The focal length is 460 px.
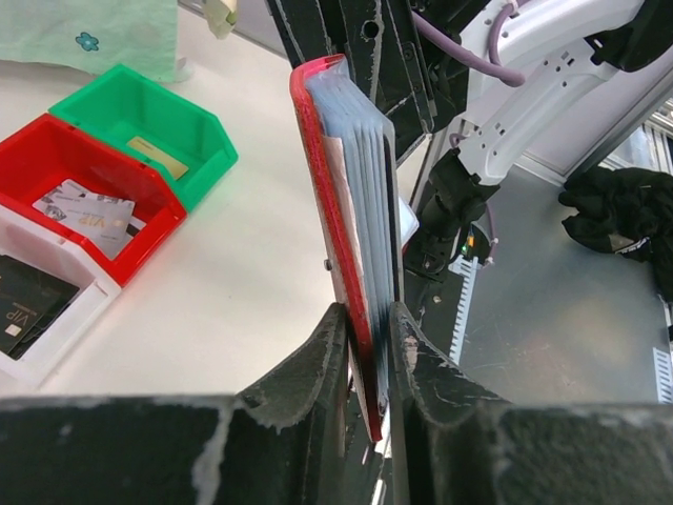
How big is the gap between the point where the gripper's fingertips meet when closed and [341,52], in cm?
14.1

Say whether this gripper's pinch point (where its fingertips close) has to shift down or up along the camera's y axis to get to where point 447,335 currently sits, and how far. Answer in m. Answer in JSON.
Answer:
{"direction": "down", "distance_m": 0.094}

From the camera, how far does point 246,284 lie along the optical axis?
0.57 meters

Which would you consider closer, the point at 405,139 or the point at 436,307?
the point at 405,139

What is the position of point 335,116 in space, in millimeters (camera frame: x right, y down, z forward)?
(0, -32, 106)

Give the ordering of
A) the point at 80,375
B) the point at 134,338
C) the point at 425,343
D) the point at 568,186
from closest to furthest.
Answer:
the point at 425,343 → the point at 80,375 → the point at 134,338 → the point at 568,186

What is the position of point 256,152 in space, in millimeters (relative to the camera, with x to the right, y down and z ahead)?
(-118, -150, 691)

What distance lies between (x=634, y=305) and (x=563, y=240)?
0.17m

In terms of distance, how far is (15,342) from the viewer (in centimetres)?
46.4

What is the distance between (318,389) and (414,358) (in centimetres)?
2.4

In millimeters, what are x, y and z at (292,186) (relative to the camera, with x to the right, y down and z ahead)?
(-62, -96, 675)

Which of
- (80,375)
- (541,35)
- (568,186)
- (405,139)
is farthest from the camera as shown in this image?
(568,186)

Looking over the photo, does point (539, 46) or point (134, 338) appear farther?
point (134, 338)

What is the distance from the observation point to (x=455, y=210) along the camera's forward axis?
60.6 centimetres

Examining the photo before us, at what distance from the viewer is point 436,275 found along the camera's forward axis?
64.9cm

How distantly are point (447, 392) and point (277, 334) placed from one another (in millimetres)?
483

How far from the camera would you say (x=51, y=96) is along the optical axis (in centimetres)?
63.9

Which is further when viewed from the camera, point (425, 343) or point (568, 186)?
point (568, 186)

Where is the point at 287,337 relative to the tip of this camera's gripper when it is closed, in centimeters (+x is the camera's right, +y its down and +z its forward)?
(-6.8, 8.2, 39.9)

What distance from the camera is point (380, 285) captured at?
0.413 ft

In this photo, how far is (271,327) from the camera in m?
0.55

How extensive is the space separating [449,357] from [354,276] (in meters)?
0.51

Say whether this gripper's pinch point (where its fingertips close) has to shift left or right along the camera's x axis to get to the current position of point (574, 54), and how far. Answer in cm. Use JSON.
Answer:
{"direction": "right", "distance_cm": 23.8}

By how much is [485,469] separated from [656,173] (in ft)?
3.37

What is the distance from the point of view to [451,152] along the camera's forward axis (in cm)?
59.1

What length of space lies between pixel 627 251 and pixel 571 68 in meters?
0.48

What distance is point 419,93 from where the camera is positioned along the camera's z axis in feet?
0.80
